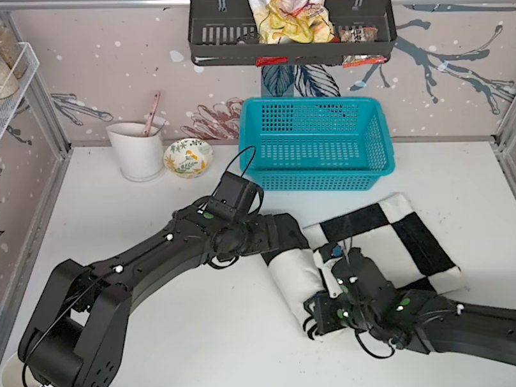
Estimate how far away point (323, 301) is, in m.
0.790
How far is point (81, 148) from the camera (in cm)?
125.2
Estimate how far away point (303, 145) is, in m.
1.230
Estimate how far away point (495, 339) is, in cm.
52.8
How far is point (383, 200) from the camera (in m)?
1.095
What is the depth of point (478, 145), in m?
1.232
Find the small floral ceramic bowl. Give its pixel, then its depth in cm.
(189, 159), 119.0 cm
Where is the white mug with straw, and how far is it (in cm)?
(137, 145), 106.2 cm
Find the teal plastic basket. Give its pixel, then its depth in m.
(306, 144), 1.232 m
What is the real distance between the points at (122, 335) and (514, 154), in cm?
116.7
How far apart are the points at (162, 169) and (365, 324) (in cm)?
63.3
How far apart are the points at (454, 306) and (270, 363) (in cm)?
39.6
